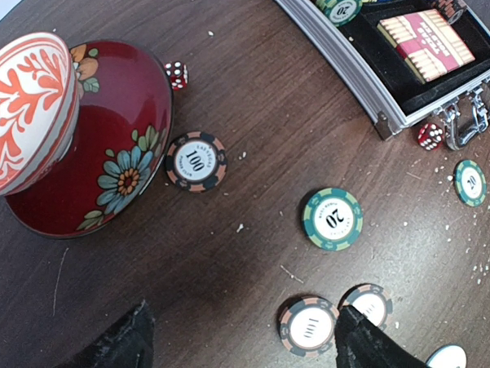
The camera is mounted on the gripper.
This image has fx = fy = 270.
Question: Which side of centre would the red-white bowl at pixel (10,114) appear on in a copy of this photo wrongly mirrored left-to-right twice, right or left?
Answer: Left.

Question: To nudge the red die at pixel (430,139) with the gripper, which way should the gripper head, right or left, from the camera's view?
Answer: Right.

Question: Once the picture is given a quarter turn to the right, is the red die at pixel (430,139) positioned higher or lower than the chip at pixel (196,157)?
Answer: Lower.

